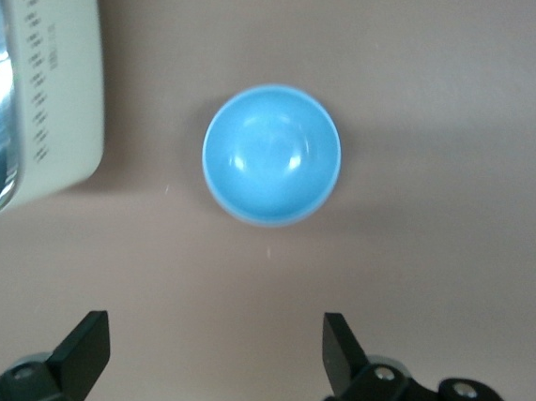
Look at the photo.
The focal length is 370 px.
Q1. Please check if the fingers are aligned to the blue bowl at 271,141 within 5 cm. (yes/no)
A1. No

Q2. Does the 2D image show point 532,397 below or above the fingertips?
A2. Below

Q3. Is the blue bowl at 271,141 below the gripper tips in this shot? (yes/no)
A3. No

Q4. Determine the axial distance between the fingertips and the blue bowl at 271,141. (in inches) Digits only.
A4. 9.4

